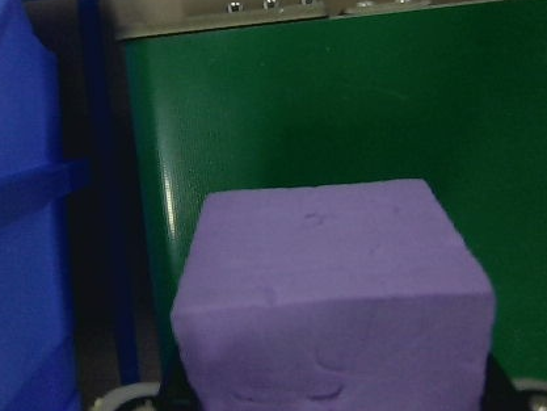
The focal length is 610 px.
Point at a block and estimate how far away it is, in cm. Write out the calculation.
Location: (335, 319)
Edges: (172, 311), (493, 311)
Size in pixels = 493 - 172 = 321 px
True size ~ 6.2 cm
Distance from the camera = focal length * true size / size in pixels = 610 * 6.2 / 321 = 11.8 cm
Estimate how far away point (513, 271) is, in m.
0.219
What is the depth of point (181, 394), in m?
0.115
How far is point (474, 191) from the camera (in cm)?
21.6
